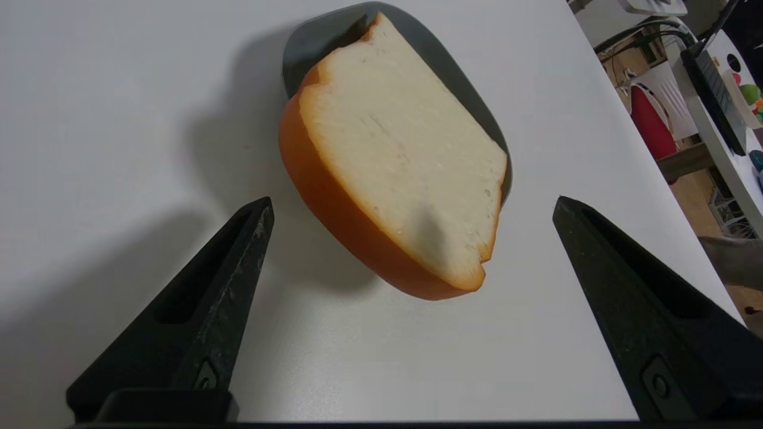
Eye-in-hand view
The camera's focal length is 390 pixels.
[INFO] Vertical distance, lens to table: 14.2 cm
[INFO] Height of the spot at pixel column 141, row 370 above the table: 6.2 cm
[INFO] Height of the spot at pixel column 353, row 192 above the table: 5.1 cm
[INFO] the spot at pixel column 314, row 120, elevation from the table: 5.0 cm
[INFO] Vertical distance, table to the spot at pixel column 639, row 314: 10.7 cm
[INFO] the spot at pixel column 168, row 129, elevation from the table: 0.0 cm
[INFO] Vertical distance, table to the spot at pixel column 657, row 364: 10.8 cm
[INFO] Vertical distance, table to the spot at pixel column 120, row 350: 5.6 cm
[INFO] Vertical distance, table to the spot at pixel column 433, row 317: 0.0 cm
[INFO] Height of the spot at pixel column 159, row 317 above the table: 5.3 cm
